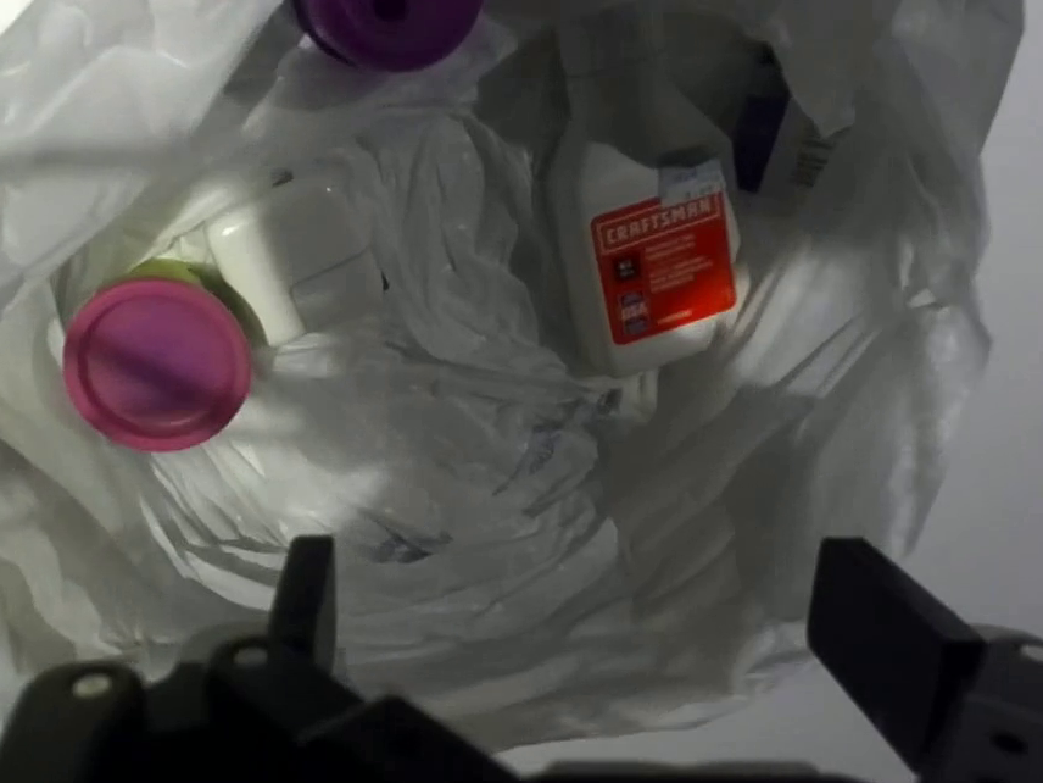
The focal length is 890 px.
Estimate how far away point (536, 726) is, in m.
0.28
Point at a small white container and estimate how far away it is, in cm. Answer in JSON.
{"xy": [302, 256], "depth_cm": 27.1}
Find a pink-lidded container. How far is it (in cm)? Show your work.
Pixel: (157, 362)
Opposite edges: (77, 411), (237, 315)
Size in pixels = √((237 - 77)² + (411 - 315)²) = 187 px
Physical size ≈ 5.1 cm
Distance from the camera = focal length × physical size / size in pixels = 890 × 5.1 / 187 = 24.3 cm
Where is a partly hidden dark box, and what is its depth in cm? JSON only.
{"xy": [763, 140], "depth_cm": 28.5}
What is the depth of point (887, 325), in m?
0.27
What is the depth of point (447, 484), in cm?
33.5
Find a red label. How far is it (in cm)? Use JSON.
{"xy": [661, 270], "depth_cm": 29.0}
